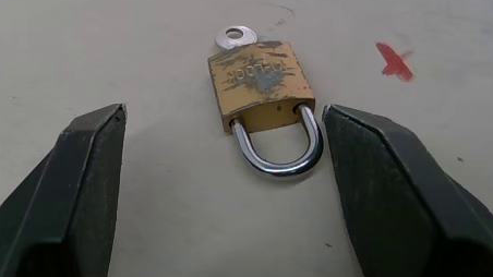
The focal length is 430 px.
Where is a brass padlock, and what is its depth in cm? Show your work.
Position in the image: (260, 81)
Endpoints: (220, 112), (311, 90)
Size in pixels = sqrt((311 - 220)**2 + (112 - 90)**2) = 94 px
Actual size ~ 2.3 cm
Distance from the camera = focal length * actual size / size in pixels = 430 * 2.3 / 94 = 10.5 cm
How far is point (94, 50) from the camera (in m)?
0.144
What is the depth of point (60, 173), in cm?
6.8
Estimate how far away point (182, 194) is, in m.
0.103
